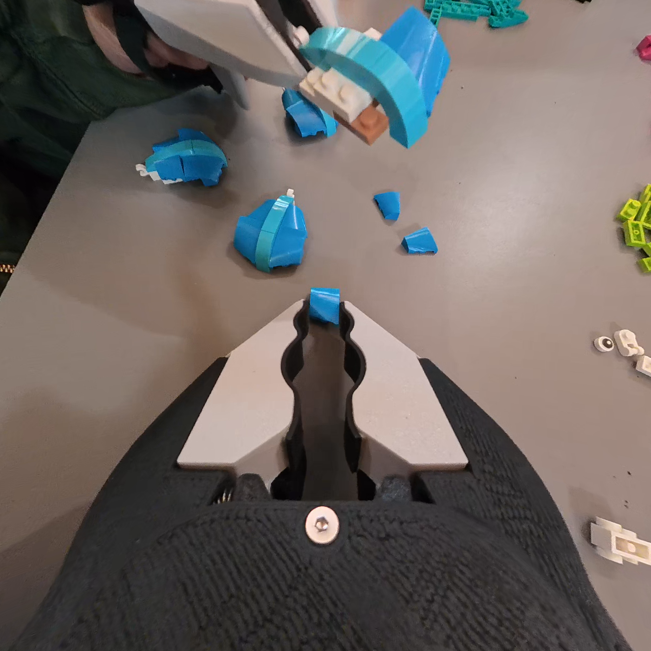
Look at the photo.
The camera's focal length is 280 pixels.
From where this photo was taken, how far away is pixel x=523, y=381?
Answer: Pixel x=523, y=381 sits about 14.7 cm away.
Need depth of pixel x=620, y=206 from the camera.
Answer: Somewhere near 18.3 cm.
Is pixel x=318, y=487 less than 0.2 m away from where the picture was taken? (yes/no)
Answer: Yes.
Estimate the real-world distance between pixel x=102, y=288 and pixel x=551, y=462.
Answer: About 25.1 cm.
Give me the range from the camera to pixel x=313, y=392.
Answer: 14.4 cm or so.
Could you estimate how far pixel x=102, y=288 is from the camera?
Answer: Roughly 16.0 cm from the viewpoint.
